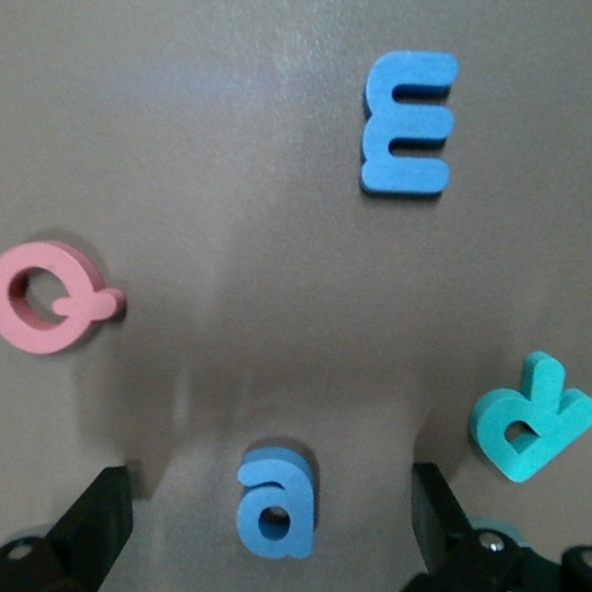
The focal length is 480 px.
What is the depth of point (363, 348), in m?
0.144
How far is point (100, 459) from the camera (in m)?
0.151
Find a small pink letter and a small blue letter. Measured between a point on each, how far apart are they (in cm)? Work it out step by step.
Small pink letter: at (91, 302), depth ≈ 13.5 cm
Small blue letter: at (278, 502), depth ≈ 13.8 cm
Gap across the image ≈ 7.9 cm
Depth gap = 13.8 - 13.5 = 0.3 cm
Total distance = sqrt(gap across the image^2 + depth gap^2) = sqrt(7.9^2 + 0.3^2) = 7.9 cm
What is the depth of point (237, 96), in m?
0.135
